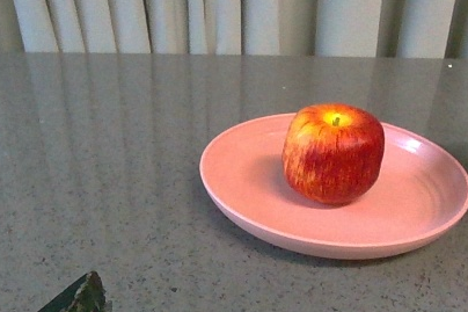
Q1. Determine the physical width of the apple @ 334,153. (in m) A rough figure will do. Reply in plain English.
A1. It's about 0.07 metres across.

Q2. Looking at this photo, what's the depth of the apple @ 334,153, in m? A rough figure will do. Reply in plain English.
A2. 0.30 metres from the camera.

